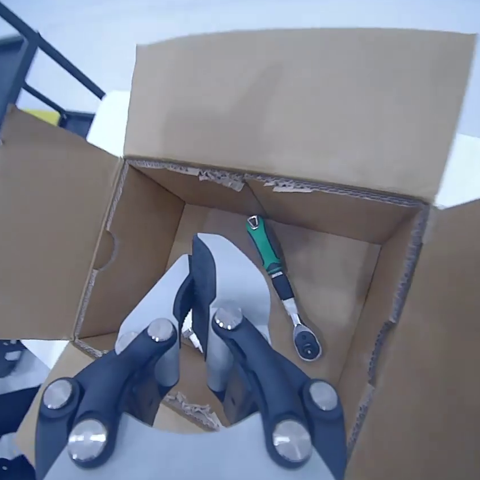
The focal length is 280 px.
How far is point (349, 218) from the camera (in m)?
0.270
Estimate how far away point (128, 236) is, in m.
0.353
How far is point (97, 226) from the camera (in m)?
0.319
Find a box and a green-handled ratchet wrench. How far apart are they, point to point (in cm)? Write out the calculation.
Box: at (439, 316), depth ≈ 16.4 cm
Green-handled ratchet wrench: at (308, 348), depth ≈ 32.4 cm
Difference in the image plane ≈ 8.5 cm
Depth difference = 32.4 − 16.4 = 16.0 cm
Straight-line distance = √(difference in the image plane² + depth difference²) = √(8.5² + 16.0²) = 18.1 cm
